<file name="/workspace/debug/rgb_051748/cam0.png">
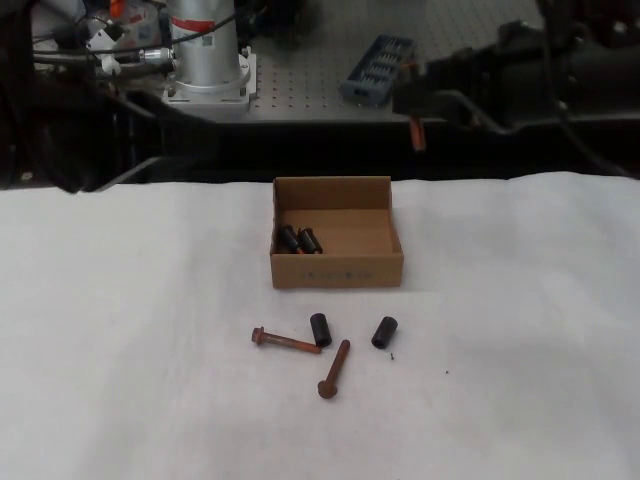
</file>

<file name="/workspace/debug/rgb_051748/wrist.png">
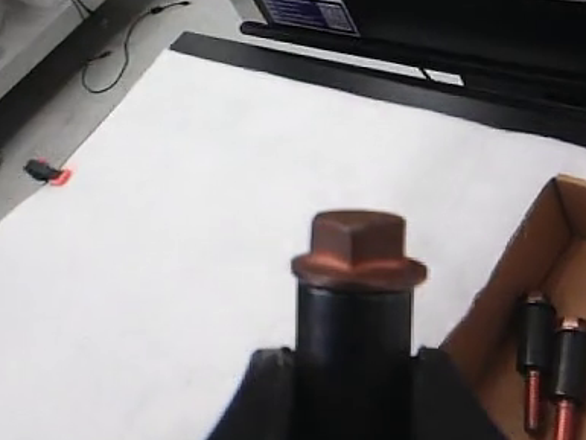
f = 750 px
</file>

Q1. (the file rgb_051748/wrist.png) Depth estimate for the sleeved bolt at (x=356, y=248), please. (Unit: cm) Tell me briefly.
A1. It's 10.8cm away.

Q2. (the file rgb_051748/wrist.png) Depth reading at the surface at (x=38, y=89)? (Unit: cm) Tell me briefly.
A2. Around 246.9cm.

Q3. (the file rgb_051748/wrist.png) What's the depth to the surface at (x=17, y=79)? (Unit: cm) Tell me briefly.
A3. The camera is 228.6cm from the surface at (x=17, y=79).

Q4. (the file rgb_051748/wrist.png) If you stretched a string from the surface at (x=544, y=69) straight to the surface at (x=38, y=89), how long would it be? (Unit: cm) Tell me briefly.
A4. My estimate is 220.4cm.

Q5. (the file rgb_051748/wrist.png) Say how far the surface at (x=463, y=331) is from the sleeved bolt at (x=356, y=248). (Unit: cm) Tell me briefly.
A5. 26.5cm or so.

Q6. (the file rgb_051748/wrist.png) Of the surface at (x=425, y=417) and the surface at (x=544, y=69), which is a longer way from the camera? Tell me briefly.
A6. The surface at (x=544, y=69) is further away.

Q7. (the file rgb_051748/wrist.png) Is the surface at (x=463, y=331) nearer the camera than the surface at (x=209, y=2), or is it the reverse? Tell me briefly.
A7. It's the surface at (x=463, y=331).

